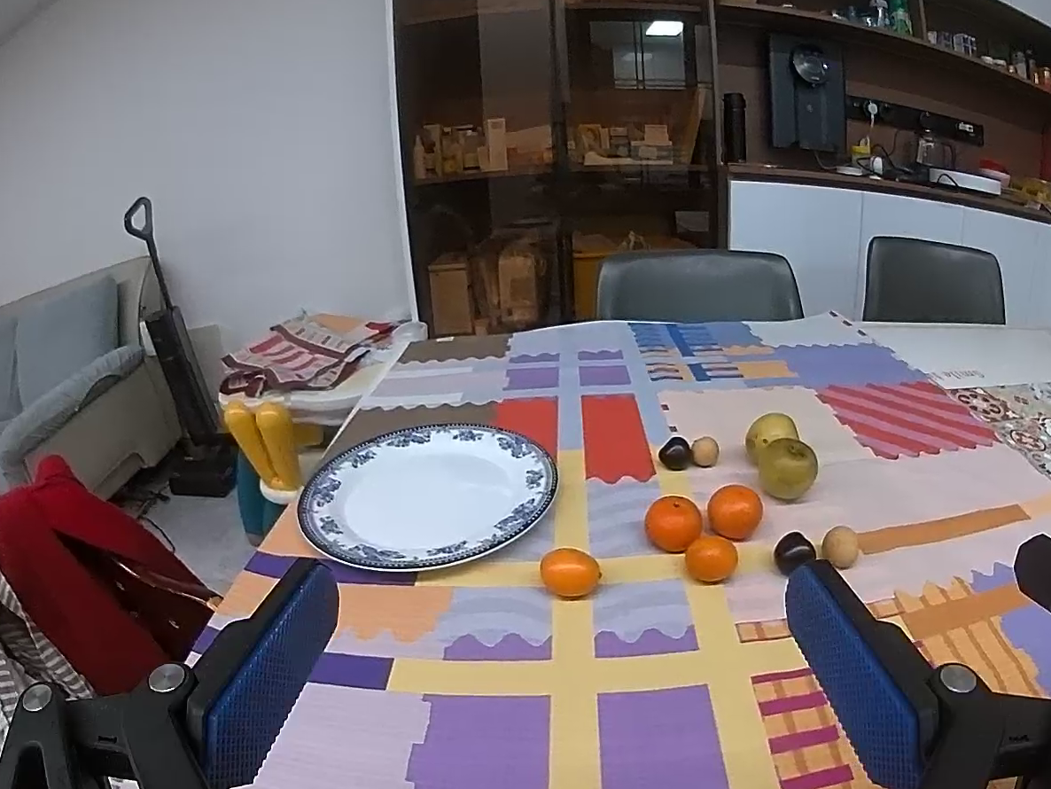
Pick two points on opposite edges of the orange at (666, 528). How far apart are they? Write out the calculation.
Real size ≈ 3.9 cm
Endpoints: (653, 543), (691, 502)
Size in pixels = √((691 − 653)² + (543 − 502)²) = 56 px
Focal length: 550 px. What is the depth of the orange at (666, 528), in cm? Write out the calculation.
Depth = focal length × real size ÷ size in pixels = 550 × 3.9 ÷ 56 = 38.3 cm
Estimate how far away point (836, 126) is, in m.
1.44
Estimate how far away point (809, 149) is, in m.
1.49
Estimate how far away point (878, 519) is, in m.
0.38
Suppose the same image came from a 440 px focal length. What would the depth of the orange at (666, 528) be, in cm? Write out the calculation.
Depth = focal length × real size ÷ size in pixels = 440 × 3.9 ÷ 56 = 30.6 cm
